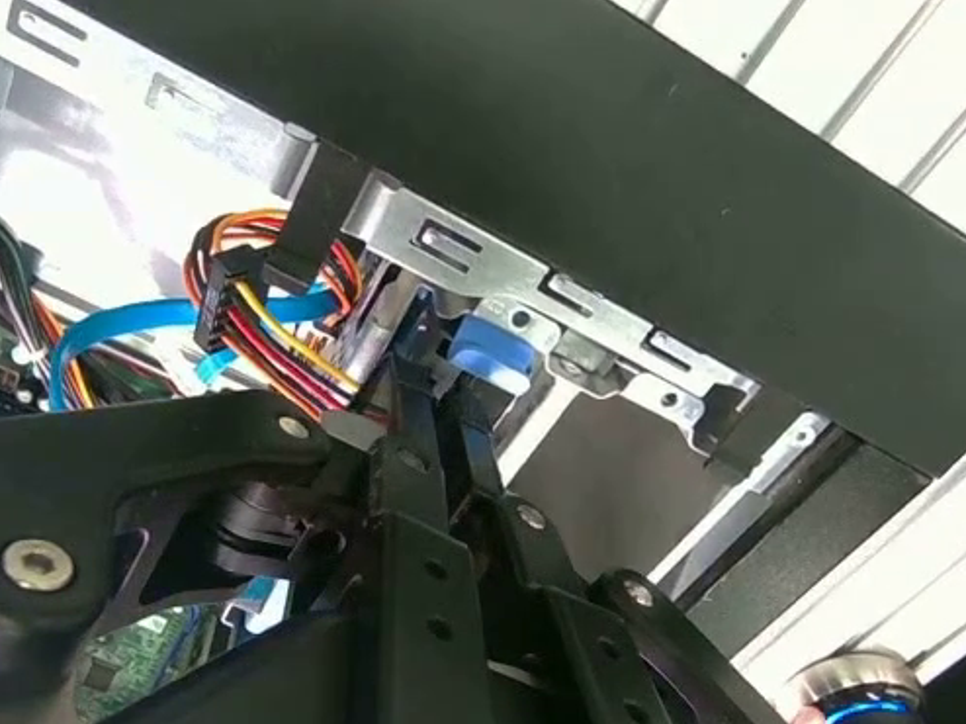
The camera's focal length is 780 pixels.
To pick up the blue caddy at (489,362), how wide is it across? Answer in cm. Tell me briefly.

The blue caddy at (489,362) measures 1.1 centimeters across.

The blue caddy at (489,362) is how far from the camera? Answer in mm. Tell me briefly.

The blue caddy at (489,362) appears at a camera distance of 149 millimeters.

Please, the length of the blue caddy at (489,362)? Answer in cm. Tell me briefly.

A ruler laid along the blue caddy at (489,362) would read about 1.7 centimeters.

